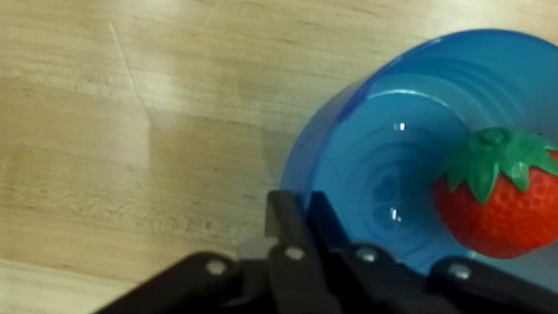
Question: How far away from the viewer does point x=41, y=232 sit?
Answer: Approximately 22.5 centimeters.

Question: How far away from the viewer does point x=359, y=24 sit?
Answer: Approximately 22.5 centimeters.

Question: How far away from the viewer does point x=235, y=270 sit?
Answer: Approximately 11.8 centimeters.

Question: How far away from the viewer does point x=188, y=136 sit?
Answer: Approximately 22.5 centimeters.

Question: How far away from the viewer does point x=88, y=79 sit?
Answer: Approximately 21.5 centimeters.

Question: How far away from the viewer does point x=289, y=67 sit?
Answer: Approximately 22.5 centimeters.

